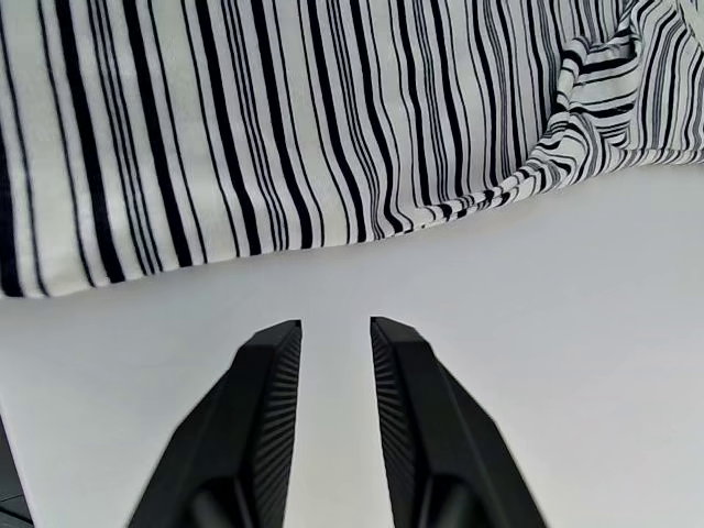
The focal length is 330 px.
* **the T-shirt at pixel 275,122 distance to camera (inches):** 5.0
* **depth reading for the spot at 213,33 (inches):** 4.4
* **distance camera to the spot at 279,84 (inches):** 4.9
* **the spot at 253,387 camera distance (inches):** 2.5
